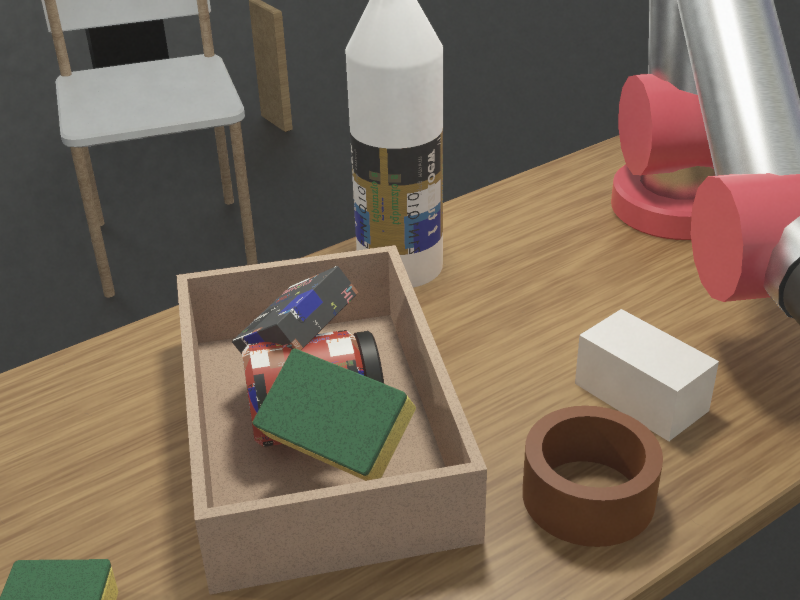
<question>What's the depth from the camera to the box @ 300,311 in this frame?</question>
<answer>Depth: 0.810 metres.</answer>
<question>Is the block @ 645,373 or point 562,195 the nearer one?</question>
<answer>The block @ 645,373 sits closer.</answer>
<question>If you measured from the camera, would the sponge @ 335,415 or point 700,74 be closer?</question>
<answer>The sponge @ 335,415.</answer>
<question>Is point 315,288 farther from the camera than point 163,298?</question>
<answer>no</answer>
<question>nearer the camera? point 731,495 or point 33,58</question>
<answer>Looks like point 731,495.</answer>
